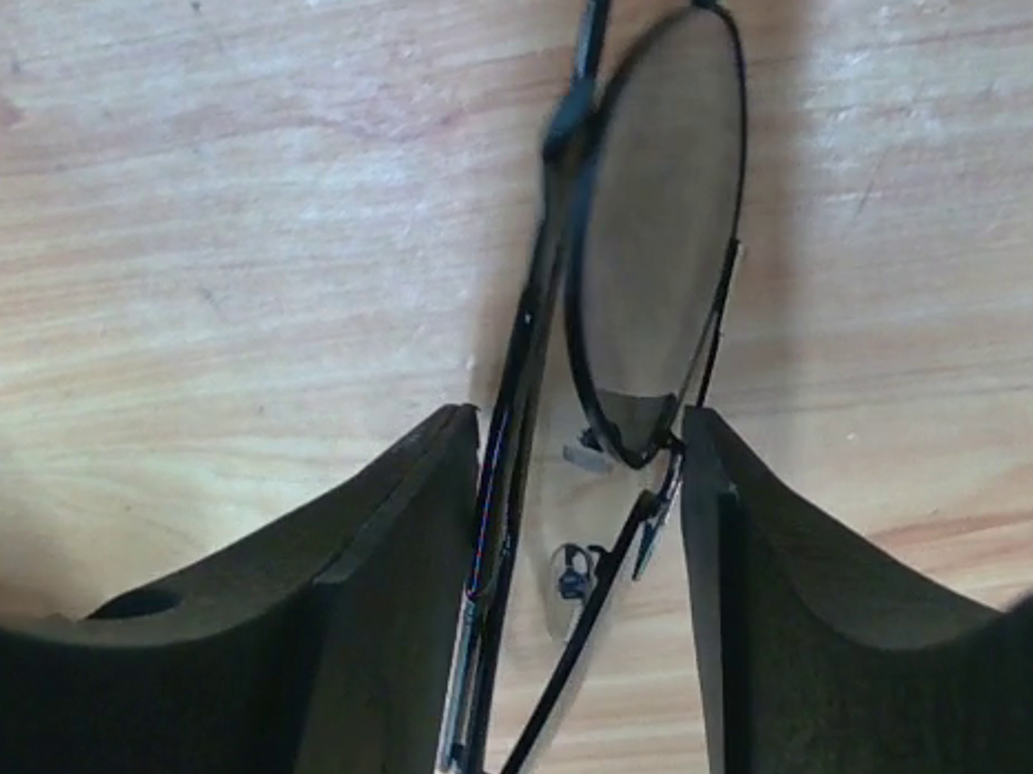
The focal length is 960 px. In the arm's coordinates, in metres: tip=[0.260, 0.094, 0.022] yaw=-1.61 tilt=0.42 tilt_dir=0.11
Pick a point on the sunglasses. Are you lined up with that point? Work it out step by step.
Sunglasses: at (657, 209)
Spot straight below the gripper: (578, 414)
Gap right in the image: about 0.012 m
Gap up in the image: about 0.035 m
Image right, in the arm's axes = (cos(yaw), sin(yaw)) = (cos(-1.61), sin(-1.61)) = (-0.039, -0.999)
Image up, in the arm's axes = (-sin(yaw), cos(yaw)) = (0.999, -0.039)
Move = gap right * image right + gap up * image up = 0.012 * (-0.039, -0.999) + 0.035 * (0.999, -0.039) = (0.034, -0.013) m
New position = tip + move = (0.260, 0.094) + (0.034, -0.013) = (0.294, 0.081) m
Length of the move = sqrt(0.034^2 + (-0.013)^2) = 0.036 m
Lined up (within 0.02 m)? 0.036 >= 0.02, so no
